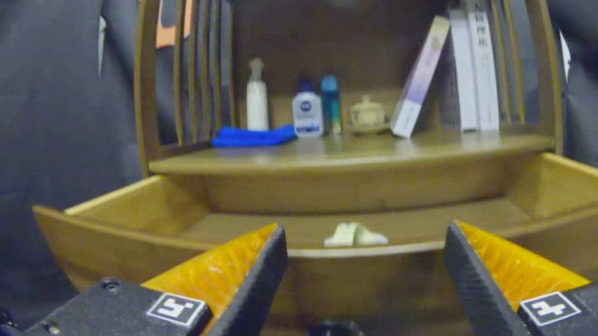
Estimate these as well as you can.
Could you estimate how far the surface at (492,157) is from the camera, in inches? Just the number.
12.6

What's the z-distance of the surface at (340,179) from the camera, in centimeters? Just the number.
42.5

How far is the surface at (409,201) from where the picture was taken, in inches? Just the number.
16.5

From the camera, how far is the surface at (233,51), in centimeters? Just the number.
69.3

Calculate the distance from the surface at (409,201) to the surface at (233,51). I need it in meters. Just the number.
0.546

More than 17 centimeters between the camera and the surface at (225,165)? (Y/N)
Y.

